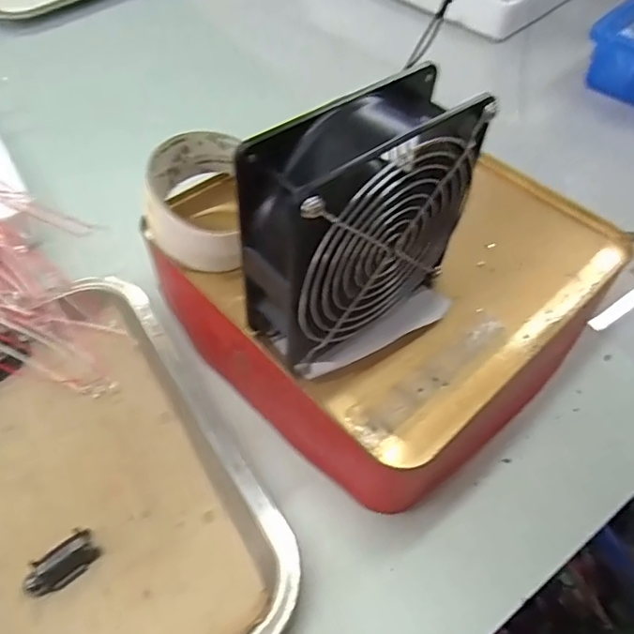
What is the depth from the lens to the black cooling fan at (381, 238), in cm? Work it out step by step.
Edge pixels: (491, 96), (292, 370)
Real size across the line of sight ~ 16.6 cm
Apparent size = sqrt((491 - 292)**2 + (370 - 96)**2) = 339 px
Focal length ~ 540 px
Distance from the camera = focal length * real size / apparent size = 540 * 16.6 / 339 = 26.4 cm
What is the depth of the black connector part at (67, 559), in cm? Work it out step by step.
Edge pixels: (23, 591), (93, 540)
Real size across the line of sight ~ 4.4 cm
Apparent size = sqrt((93 - 23)**2 + (591 - 540)**2) = 87 px
Distance from the camera = focal length * real size / apparent size = 540 * 4.4 / 87 = 27.3 cm
